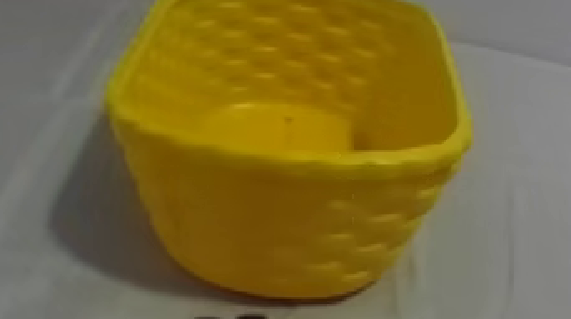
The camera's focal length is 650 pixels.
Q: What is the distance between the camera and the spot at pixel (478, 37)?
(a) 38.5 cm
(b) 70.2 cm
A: b
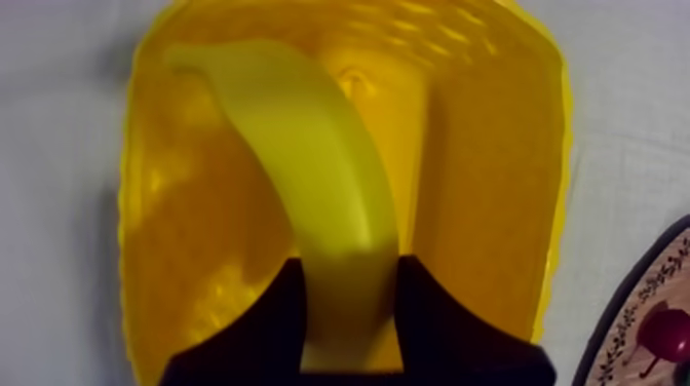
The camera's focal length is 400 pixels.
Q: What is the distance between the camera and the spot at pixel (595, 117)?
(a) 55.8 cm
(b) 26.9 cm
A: b
